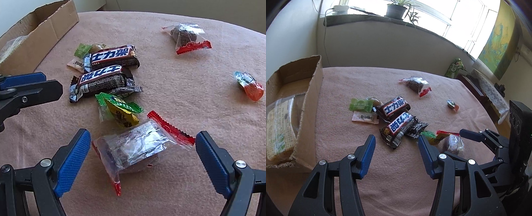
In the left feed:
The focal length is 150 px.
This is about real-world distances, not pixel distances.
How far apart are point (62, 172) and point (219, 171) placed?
83 millimetres

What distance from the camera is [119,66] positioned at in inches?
7.31

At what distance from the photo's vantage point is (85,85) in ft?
0.578

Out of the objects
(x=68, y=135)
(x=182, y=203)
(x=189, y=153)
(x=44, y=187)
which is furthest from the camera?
(x=68, y=135)

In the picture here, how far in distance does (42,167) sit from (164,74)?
169mm

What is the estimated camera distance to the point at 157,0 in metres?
0.592

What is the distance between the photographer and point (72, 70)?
0.222 m

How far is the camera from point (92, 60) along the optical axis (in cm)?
19.6

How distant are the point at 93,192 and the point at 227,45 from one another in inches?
10.82

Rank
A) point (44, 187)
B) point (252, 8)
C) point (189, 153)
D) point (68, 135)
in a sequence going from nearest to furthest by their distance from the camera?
point (44, 187), point (189, 153), point (68, 135), point (252, 8)

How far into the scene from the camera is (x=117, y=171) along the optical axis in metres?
0.107

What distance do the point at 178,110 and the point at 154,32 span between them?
163mm

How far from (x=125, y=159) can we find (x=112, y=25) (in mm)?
269

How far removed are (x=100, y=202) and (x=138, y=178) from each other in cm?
4.2

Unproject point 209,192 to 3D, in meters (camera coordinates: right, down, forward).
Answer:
(0.064, 0.076, 0.107)

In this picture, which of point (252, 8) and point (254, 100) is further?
point (252, 8)

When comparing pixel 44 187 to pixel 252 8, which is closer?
pixel 44 187

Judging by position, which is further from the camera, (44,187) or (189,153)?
(189,153)

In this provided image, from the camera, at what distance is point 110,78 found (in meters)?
0.175

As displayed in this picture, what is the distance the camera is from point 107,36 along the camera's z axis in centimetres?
26.1

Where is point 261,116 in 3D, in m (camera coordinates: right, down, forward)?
(0.148, 0.014, 0.133)

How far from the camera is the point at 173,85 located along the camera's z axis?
180 mm

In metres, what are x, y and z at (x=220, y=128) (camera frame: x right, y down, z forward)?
(0.089, 0.023, 0.139)
